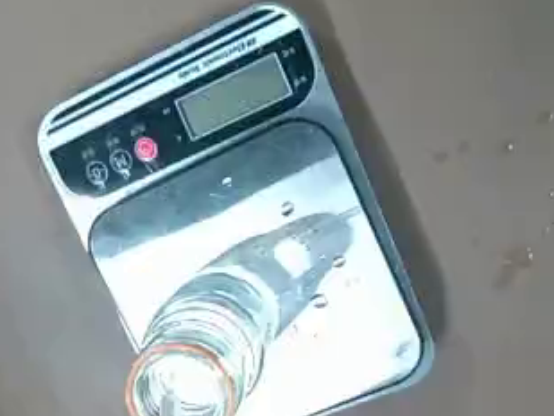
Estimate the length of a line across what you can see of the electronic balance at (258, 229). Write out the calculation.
True span ≈ 14.1 cm
Endpoints: (113, 298), (366, 179)
Span in the image = sqrt((366 - 113)^2 + (298 - 179)^2) = 280 px
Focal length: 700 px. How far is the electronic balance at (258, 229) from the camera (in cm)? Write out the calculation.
Depth = focal length * true span / span in the image = 700 * 14.1 / 280 = 35.2 cm
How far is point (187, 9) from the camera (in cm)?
34.9
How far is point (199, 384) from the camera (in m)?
0.252
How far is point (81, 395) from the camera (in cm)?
41.7
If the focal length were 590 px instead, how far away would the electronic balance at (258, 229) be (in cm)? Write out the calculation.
Depth = focal length * true span / span in the image = 590 * 14.1 / 280 = 29.7 cm
